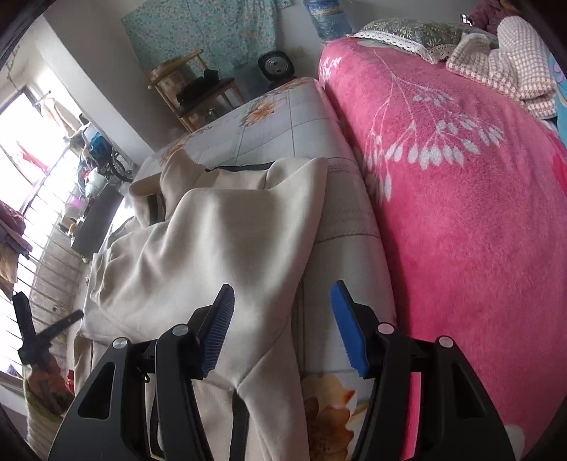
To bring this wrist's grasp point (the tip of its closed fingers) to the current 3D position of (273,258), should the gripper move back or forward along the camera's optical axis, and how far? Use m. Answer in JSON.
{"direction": "forward", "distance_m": 0.037}

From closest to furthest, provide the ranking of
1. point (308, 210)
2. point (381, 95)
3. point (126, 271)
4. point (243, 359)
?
point (243, 359), point (308, 210), point (381, 95), point (126, 271)

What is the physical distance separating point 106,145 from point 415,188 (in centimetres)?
227.1

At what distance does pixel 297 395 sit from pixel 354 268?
9.6 centimetres

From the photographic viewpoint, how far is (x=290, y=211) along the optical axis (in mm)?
188

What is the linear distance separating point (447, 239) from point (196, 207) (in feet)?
0.744

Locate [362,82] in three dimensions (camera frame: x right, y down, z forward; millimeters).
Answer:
(121, -225, 247)

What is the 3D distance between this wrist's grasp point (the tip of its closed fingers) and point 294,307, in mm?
30

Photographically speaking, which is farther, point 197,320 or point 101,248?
point 101,248

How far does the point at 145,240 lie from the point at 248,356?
25.1 centimetres

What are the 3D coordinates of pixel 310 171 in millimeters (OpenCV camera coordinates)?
(27, -59, 193)

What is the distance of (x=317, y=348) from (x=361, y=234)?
0.092 meters

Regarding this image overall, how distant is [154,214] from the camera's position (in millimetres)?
306

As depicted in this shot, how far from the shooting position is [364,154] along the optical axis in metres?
0.224

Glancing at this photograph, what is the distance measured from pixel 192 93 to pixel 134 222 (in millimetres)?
1154

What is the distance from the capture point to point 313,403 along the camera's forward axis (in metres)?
0.109

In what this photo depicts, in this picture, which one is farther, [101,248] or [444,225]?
[101,248]

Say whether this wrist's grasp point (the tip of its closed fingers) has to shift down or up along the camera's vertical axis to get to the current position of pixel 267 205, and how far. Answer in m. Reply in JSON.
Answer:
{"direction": "up", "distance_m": 0.065}

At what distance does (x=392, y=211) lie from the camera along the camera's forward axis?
16.8cm

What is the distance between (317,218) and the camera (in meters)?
0.172

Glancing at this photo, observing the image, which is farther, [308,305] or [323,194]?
[323,194]

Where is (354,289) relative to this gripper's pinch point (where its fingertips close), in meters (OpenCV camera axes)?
(0.051, 0.001, 0.014)

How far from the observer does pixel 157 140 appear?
1456mm

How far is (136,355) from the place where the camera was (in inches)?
2.44

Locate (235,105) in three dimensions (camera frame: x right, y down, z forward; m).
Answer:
(-0.357, -1.018, 1.462)

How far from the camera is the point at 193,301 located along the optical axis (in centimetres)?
18.6

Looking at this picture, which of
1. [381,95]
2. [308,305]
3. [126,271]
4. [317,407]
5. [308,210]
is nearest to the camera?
[317,407]
